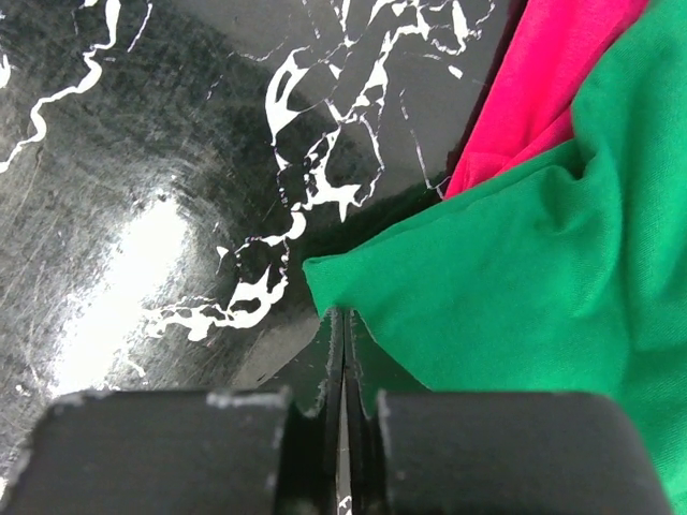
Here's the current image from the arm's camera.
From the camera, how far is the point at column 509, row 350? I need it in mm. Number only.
156
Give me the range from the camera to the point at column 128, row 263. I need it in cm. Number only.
14.6
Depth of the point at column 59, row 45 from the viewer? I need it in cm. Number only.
12.4
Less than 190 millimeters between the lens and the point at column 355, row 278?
Yes
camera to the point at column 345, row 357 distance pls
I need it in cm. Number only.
10.0
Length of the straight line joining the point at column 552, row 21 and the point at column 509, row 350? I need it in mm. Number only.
121
